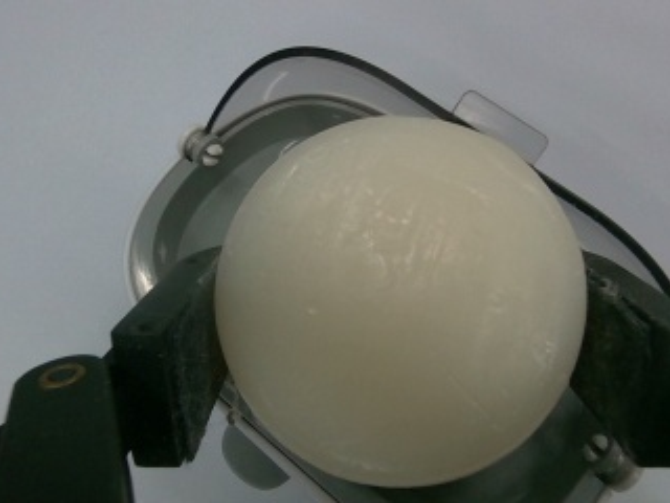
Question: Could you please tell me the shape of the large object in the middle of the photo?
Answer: Round, like a sphere

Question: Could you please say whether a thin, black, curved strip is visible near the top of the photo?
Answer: Yes, it is

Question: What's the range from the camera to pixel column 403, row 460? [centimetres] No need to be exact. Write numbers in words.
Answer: seven centimetres

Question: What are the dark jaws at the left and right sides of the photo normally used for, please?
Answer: Gripping and holding objects

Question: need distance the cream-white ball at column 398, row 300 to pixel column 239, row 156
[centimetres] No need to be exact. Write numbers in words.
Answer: seven centimetres

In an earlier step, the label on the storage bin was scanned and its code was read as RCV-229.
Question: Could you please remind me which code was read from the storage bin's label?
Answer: The code read from the storage bin's label was RCV-229.

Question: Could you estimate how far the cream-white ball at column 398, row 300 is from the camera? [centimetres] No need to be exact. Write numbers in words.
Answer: seven centimetres

